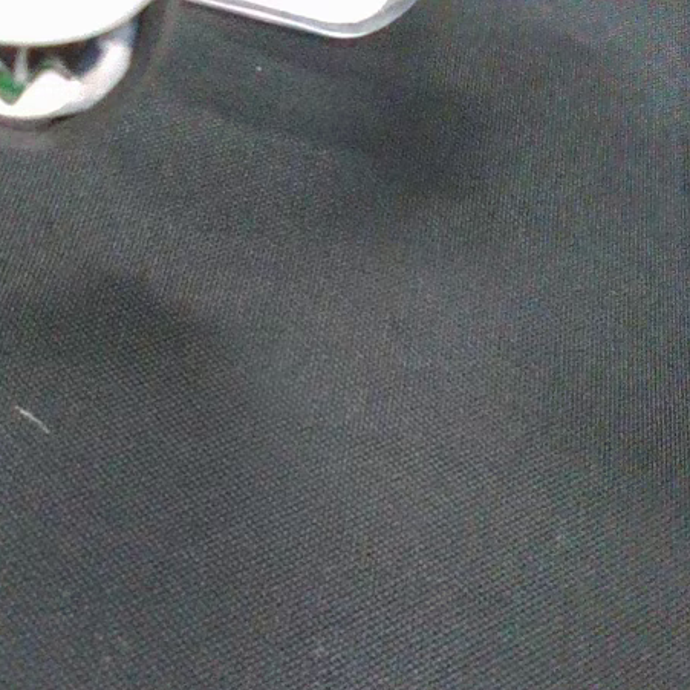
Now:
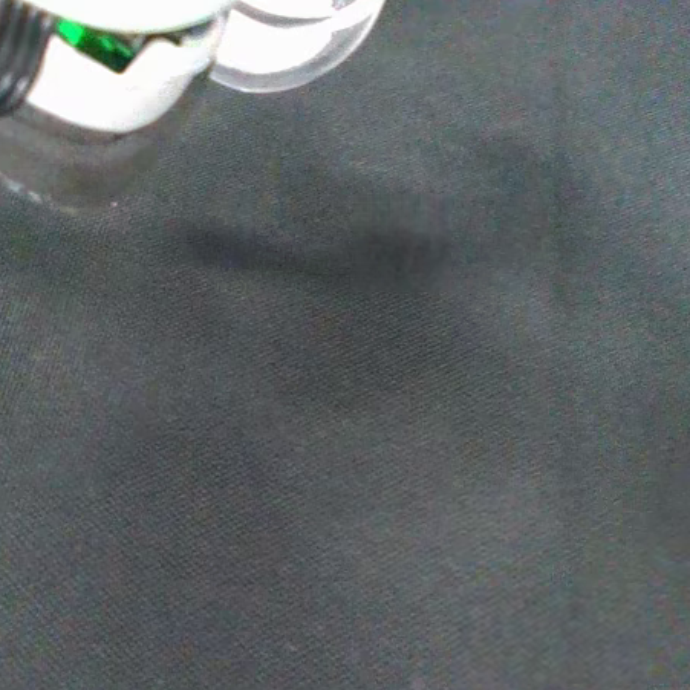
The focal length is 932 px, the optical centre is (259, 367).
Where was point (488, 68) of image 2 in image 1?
out of view
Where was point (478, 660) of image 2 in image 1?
[615, 516]
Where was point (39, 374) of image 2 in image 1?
[194, 224]
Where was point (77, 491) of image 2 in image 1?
[236, 338]
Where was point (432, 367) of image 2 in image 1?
[570, 246]
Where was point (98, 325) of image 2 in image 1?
[249, 181]
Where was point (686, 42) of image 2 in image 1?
out of view
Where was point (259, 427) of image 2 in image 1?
[406, 290]
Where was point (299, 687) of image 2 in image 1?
[450, 529]
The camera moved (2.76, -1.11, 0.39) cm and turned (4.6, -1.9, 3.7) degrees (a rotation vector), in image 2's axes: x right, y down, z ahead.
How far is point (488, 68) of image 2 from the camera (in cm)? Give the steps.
In image 1: out of view, so can't triangulate
Estimated depth ≈ 18.7 cm
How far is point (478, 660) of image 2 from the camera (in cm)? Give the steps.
In image 1: (615, 516)
Lens distortion: small
Corrected for the turn = (615, 516) rotated by (-4.6, 1.9, -3.7) degrees = (668, 571)
Parallax in x = 668 − 478 = 190 px
Pixels from centre = 668 − 259 = 409 px
Depth = (focal length × move right − pixels from centre × move ahead) ÷ parallax = (932 × 2.76 − 409 × 0.39) ÷ 190 = (2572.32 − 159.51) ÷ 190 = 2412.81 ÷ 190 = 12.7 cm
